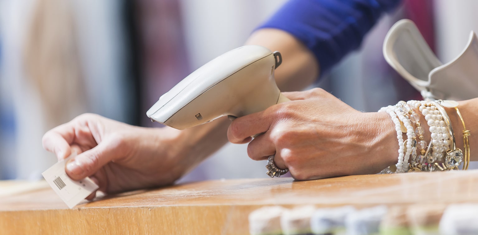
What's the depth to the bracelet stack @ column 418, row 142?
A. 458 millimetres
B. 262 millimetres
A
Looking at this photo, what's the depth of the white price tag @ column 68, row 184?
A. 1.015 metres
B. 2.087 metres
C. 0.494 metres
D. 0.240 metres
C
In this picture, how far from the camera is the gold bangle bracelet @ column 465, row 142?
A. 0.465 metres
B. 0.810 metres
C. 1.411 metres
A
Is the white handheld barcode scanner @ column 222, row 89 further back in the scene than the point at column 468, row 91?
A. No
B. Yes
A
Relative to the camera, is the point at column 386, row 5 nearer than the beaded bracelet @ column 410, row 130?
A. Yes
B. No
B
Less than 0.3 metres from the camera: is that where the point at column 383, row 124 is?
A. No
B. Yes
A
